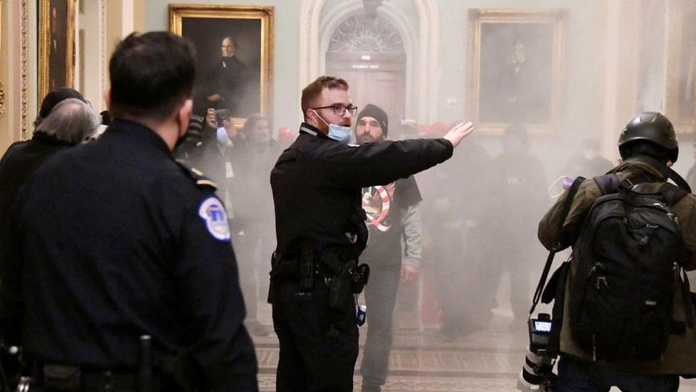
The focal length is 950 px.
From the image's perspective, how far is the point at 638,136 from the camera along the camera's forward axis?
2.98 m

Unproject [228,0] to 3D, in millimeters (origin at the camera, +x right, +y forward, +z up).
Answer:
(-1452, 11547, 2368)

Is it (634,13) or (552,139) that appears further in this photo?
(552,139)

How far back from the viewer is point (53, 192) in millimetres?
1786

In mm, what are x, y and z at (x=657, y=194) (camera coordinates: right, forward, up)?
(927, 2862, 5)

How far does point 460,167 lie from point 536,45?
162 inches

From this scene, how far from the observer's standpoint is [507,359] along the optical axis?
5766 mm

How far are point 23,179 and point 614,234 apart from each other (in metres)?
2.14

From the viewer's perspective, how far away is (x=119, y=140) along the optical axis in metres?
1.80

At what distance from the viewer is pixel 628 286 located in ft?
9.05

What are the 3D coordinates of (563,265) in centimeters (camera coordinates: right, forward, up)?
(68, 302, -22)

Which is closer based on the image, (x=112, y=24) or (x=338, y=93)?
(x=338, y=93)

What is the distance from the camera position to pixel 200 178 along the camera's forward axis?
180cm

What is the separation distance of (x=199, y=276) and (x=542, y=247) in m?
6.18

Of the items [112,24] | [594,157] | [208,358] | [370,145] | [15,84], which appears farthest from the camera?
[112,24]

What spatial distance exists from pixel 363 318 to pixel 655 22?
19.4 ft

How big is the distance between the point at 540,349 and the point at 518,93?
8.59m

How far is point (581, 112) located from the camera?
10382 millimetres

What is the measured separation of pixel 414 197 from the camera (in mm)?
4958

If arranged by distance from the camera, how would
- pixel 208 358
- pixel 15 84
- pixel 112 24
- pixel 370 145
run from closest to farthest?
pixel 208 358 < pixel 370 145 < pixel 15 84 < pixel 112 24

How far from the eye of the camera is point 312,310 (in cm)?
319

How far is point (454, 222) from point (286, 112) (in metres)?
4.74

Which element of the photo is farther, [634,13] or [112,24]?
[112,24]
